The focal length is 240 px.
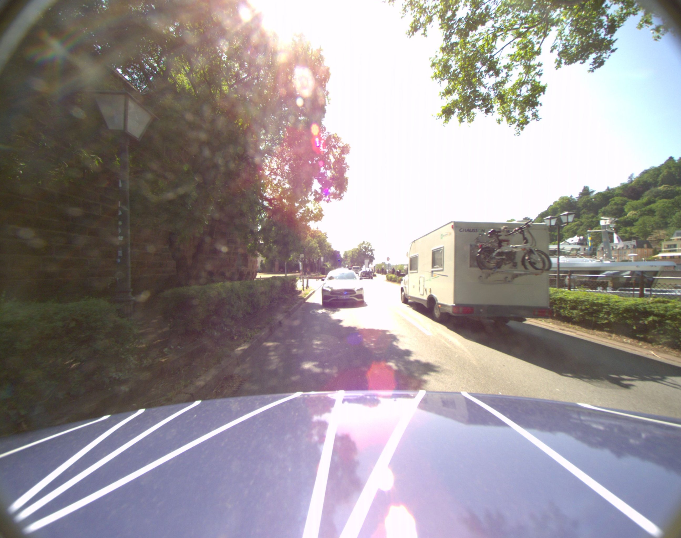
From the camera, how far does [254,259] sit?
15832 mm

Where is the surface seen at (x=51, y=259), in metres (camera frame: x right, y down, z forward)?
(-9.20, -0.38, 7.56)

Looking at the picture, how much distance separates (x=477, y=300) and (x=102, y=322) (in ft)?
18.1

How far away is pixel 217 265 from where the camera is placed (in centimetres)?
1568

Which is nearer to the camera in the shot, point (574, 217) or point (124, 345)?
point (124, 345)

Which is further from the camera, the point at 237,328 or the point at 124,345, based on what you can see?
the point at 237,328

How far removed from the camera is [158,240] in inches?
475

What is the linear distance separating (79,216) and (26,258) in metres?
2.08

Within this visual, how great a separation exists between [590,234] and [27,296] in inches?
1389

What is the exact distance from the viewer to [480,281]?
4628 mm

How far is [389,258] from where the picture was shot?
102 feet

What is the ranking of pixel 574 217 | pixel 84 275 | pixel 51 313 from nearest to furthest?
pixel 51 313 → pixel 84 275 → pixel 574 217

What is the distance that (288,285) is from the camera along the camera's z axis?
34.9 feet

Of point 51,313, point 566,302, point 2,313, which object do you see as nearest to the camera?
point 566,302

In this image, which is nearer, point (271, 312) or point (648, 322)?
point (648, 322)

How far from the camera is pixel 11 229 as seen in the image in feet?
21.7

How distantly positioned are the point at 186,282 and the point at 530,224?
12.7 meters

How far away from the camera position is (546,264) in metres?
4.67

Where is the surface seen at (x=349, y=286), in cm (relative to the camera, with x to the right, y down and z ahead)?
(34, 65, 1039)

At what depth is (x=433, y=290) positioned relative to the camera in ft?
21.5

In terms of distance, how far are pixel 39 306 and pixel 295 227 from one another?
7829mm

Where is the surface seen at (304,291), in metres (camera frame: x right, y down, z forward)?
(-2.38, 1.27, 15.13)

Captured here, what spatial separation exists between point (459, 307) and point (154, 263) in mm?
13546
